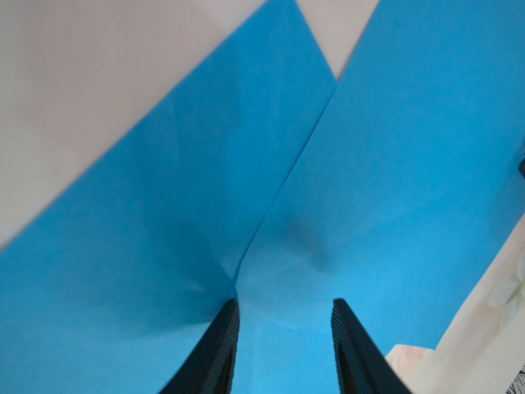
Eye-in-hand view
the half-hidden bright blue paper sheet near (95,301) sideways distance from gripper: left: 0.063 m
